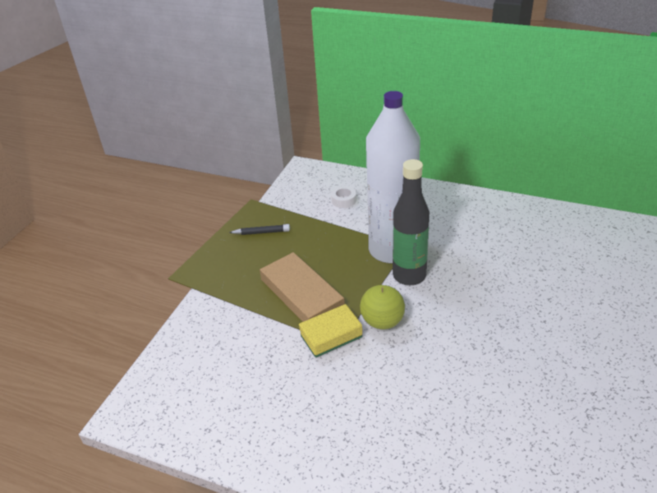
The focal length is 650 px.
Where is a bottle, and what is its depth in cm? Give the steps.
Pixel: (411, 228)
Edge pixels: (393, 222), (429, 222)
Size in pixels = 429 - 393 = 36 px
Real size ≈ 5.7 cm
Distance = focal length · real size / size in pixels = 650 · 5.7 / 36 = 102.9 cm
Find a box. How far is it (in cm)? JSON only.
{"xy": [300, 287], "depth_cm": 110.3}
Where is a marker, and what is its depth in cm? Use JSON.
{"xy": [262, 229], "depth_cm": 125.5}
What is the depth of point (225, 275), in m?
1.178
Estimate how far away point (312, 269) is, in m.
1.178
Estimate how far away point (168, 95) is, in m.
2.384
